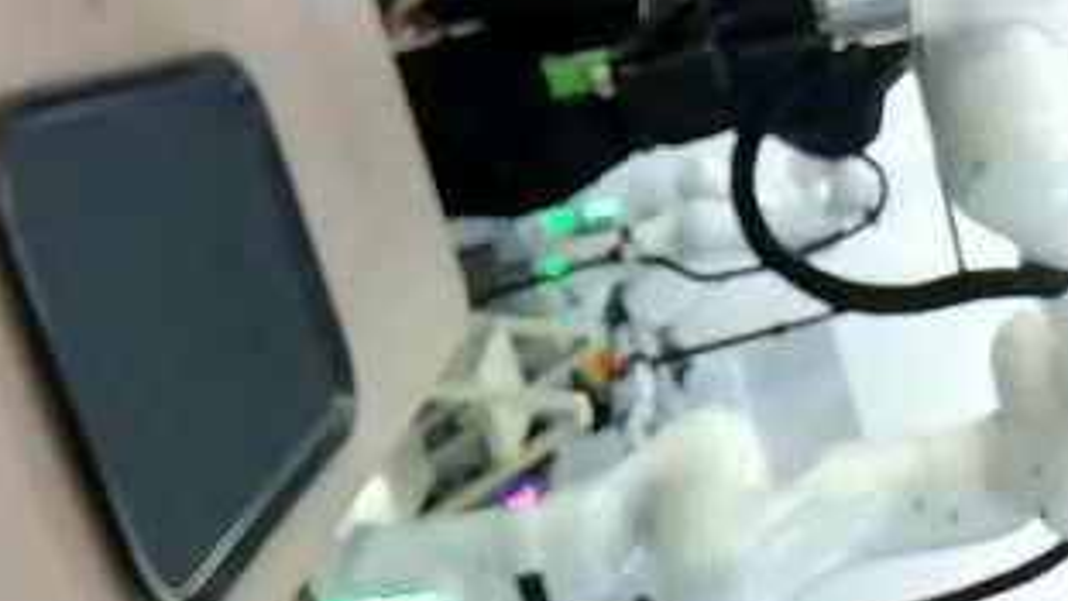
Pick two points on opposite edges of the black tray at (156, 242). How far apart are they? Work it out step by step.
Actual size ≈ 26.0 cm
Edge pixels: (101, 85), (258, 547)
Size in pixels = √((258 − 101)² + (547 − 85)²) = 488 px
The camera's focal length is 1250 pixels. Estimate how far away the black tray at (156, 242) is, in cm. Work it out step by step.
Distance = focal length × actual size / size in pixels = 1250 × 26.0 / 488 = 66.6 cm
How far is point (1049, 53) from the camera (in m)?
0.624
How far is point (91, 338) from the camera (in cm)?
56.1
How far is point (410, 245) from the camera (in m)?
1.102
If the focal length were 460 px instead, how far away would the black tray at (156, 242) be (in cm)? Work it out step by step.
Distance = focal length × actual size / size in pixels = 460 × 26.0 / 488 = 24.5 cm
